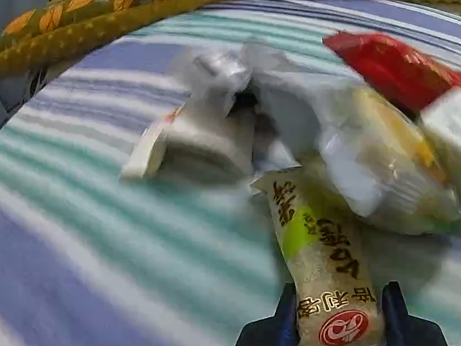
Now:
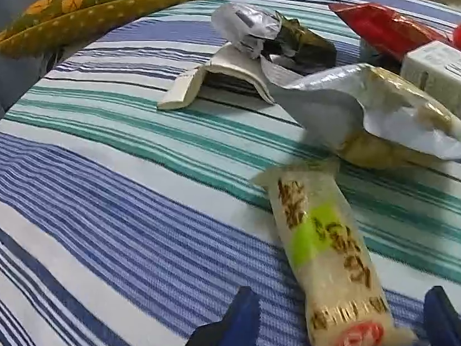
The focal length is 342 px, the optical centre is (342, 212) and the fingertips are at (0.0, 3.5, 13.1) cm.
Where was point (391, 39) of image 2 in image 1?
[402, 85]
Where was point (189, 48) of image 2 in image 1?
[164, 83]
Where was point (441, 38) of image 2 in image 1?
out of view
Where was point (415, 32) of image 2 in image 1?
[433, 77]
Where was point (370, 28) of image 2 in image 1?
[376, 69]
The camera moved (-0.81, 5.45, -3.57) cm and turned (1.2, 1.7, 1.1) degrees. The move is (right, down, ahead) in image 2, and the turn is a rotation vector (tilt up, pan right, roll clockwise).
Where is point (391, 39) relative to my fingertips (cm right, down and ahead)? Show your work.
Match in image 1: (402, 85)
Lens distortion: too large to triangulate
Depth: about 22.2 cm
Right of the camera: about 3.5 cm
Down from the camera: about -12.5 cm
From the fingertips = (right, down, depth) - fingertips = (3.5, -12.5, 22.2) - (0.0, 3.5, 13.1) = (3.5, -16.0, 9.1) cm
Would the fingertips close on that exact spot? no
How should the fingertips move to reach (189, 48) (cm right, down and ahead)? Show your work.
Match in image 1: (164, 83)
Lens distortion: too large to triangulate
Depth: about 25.0 cm
Right of the camera: about -13.3 cm
Down from the camera: about -14.2 cm
From the fingertips = (right, down, depth) - fingertips = (-13.3, -14.2, 25.0) - (0.0, 3.5, 13.1) = (-13.3, -17.7, 11.9) cm
Would the fingertips close on that exact spot? no
